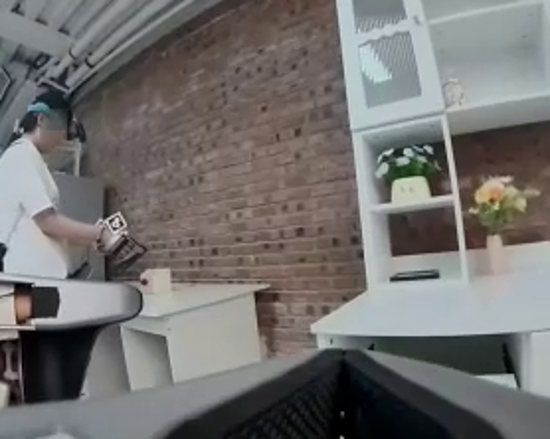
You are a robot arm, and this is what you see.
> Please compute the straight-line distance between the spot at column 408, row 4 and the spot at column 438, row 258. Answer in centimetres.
89.3 centimetres.
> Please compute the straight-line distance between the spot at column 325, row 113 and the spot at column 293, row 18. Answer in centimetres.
63.8 centimetres.
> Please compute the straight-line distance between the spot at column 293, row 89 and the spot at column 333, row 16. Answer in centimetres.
44.1 centimetres.
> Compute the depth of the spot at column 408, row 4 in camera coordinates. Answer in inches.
30.9 inches.
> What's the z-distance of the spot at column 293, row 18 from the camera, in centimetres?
143.8 centimetres.
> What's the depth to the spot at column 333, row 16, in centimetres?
130.6 centimetres.
